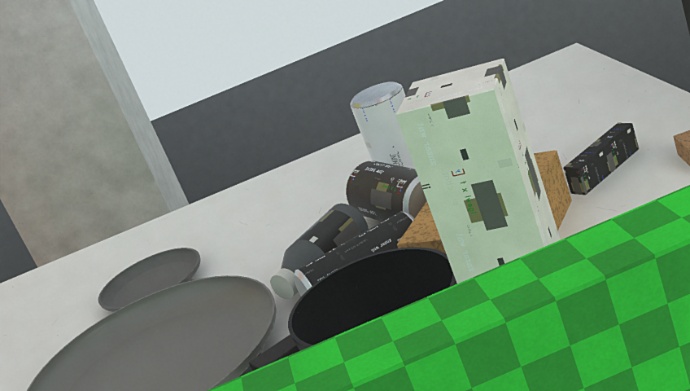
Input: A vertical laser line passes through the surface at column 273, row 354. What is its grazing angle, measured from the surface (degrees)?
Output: approx. 89°
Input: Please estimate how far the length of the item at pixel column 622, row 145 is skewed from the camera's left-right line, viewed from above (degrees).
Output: approx. 42°
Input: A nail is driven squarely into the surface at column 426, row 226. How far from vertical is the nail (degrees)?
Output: approx. 0°
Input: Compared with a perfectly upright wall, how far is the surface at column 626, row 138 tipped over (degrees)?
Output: approx. 0°
